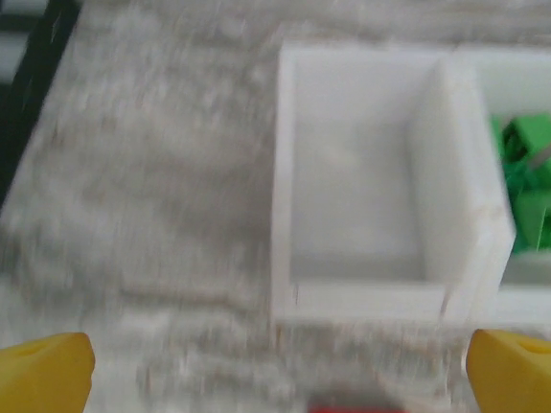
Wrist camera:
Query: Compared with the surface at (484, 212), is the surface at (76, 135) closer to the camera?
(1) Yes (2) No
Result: 2
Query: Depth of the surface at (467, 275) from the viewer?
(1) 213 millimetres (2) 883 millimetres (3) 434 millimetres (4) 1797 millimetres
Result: 1
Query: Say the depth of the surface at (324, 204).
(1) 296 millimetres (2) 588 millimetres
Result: 1
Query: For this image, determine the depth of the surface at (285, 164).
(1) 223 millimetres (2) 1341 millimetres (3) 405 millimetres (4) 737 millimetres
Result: 1
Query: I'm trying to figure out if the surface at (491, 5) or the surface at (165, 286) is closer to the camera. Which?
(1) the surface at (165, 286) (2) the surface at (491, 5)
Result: 1
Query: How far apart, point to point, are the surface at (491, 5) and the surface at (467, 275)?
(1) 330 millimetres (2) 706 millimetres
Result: 1
